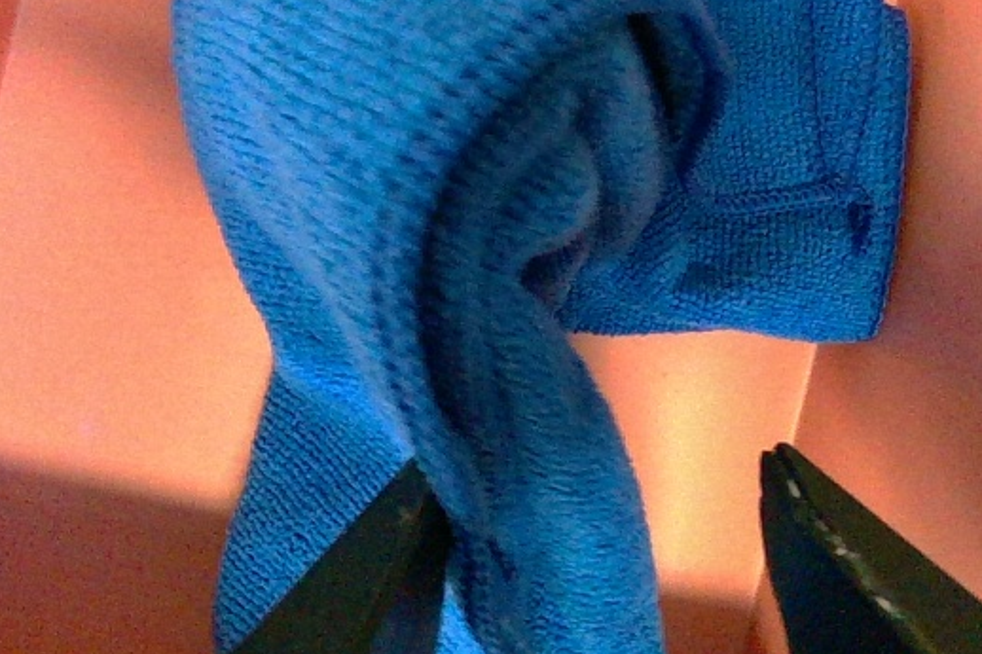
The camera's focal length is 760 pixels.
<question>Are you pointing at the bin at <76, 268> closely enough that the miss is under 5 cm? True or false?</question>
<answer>false</answer>
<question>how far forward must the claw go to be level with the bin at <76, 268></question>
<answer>~7.9 cm</answer>
